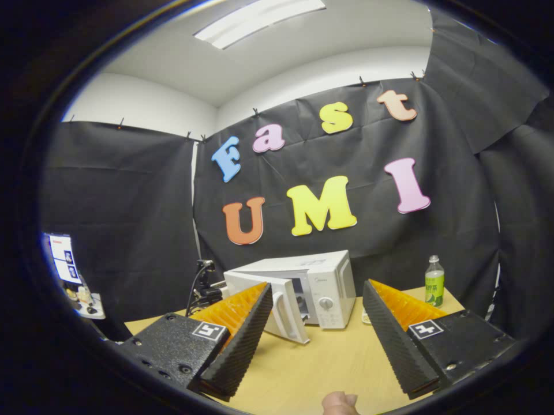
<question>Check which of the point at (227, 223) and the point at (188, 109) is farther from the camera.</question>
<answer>point at (188, 109)</answer>
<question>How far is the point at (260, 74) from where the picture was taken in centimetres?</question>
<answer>165.4</answer>
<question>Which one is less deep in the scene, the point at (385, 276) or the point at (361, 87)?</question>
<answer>point at (385, 276)</answer>
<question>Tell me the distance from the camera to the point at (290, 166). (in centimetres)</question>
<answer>101.7</answer>
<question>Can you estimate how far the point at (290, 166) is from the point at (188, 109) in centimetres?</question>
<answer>169.1</answer>
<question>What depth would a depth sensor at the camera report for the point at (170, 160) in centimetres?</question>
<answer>127.8</answer>
